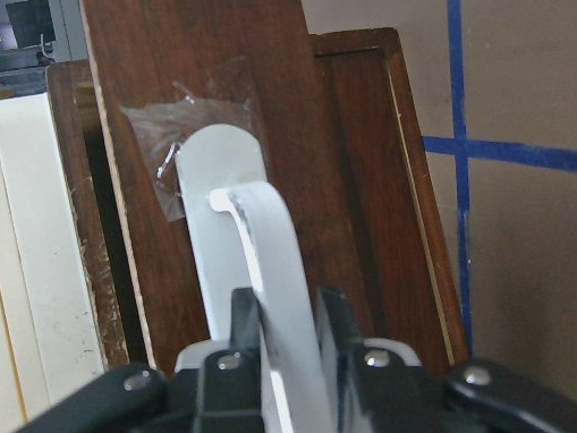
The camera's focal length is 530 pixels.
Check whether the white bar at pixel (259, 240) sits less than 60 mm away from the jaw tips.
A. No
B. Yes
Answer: B. Yes
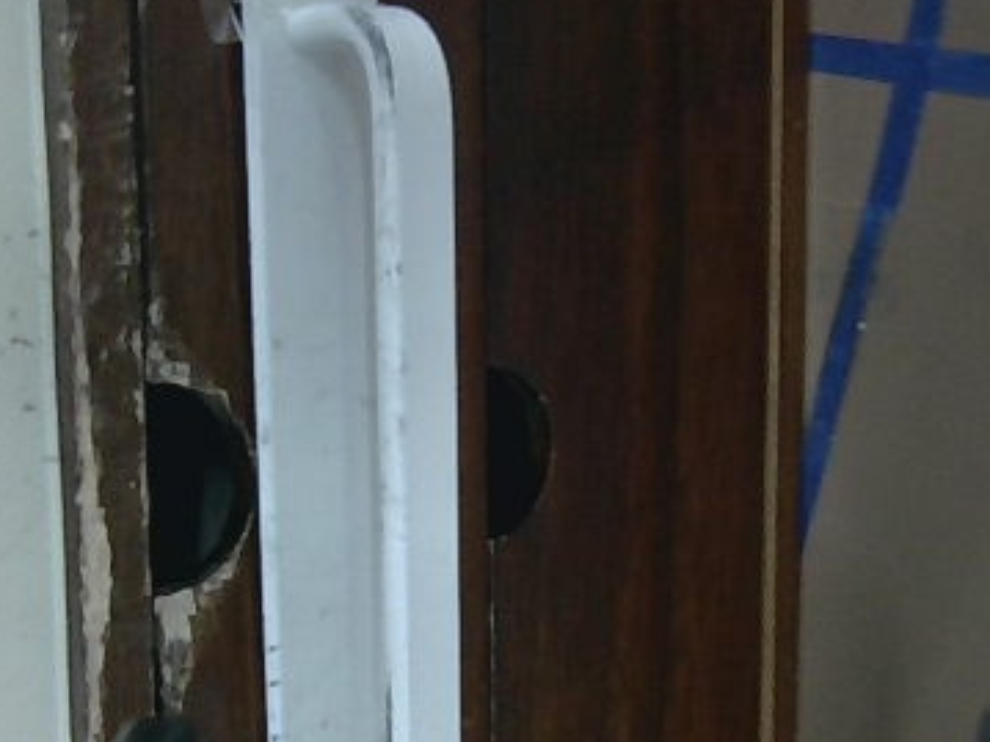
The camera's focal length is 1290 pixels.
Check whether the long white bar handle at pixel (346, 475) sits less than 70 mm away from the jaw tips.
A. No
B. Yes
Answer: A. No
